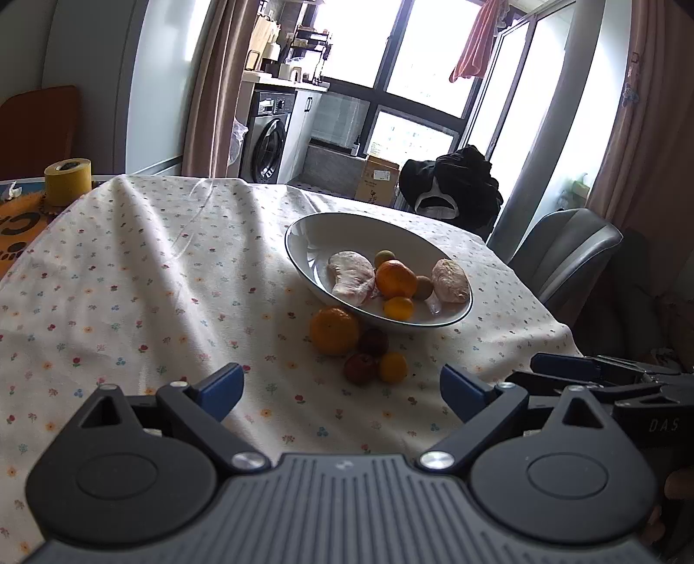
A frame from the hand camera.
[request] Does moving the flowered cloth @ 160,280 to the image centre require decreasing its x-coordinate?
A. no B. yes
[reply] A
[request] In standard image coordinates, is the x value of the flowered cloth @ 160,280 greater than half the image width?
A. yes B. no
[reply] B
